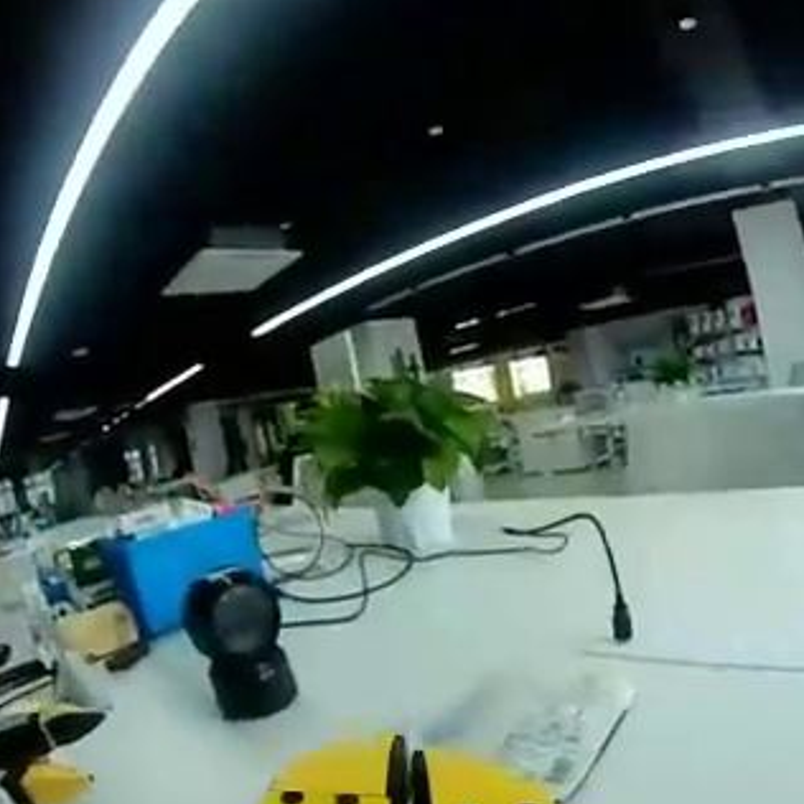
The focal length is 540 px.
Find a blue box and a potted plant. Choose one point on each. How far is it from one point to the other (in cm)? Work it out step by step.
Blue box: at (161, 566), depth ≈ 70.5 cm
Potted plant: at (398, 438), depth ≈ 89.2 cm
Offset across the image ≈ 38.6 cm
Depth offset = 89.2 - 70.5 = 18.7 cm
Total distance = √(offset across the image² + depth offset²) = √(38.6² + 18.7²) = 42.9 cm
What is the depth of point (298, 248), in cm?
409.0
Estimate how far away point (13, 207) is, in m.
2.187
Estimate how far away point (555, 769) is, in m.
0.297
